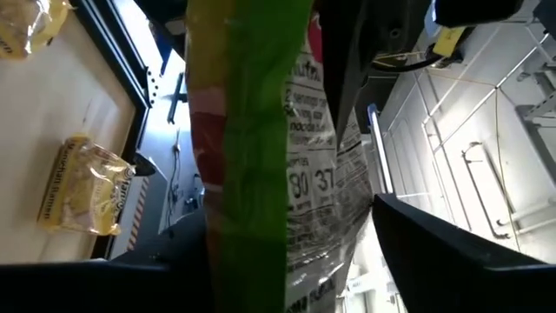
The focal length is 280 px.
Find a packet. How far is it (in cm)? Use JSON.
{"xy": [83, 203], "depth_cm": 34.9}
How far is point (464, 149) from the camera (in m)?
2.83
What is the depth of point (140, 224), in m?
2.32
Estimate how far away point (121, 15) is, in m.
0.47
